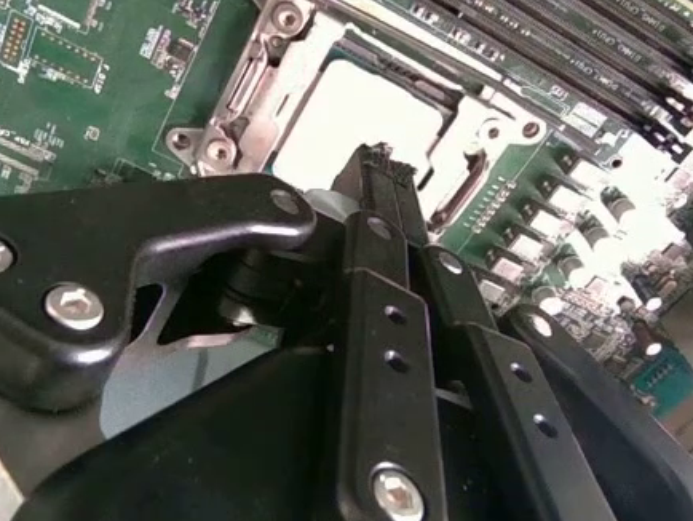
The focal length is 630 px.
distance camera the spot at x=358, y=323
0.09 meters.

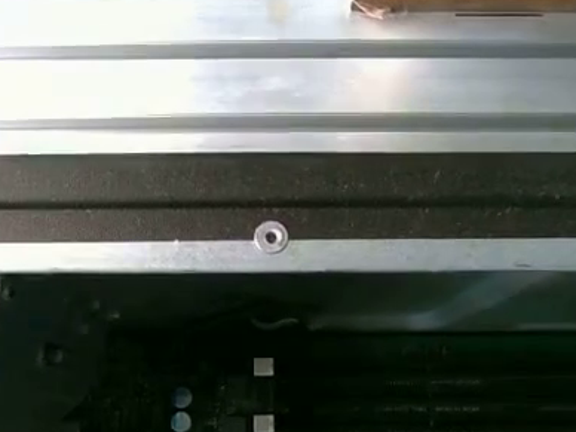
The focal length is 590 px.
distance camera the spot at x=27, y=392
0.14 meters.

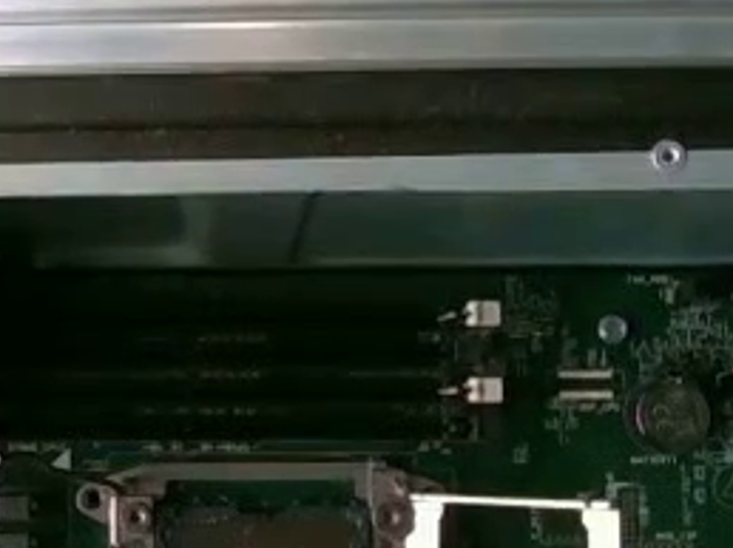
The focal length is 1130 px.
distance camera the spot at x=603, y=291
0.33 meters.

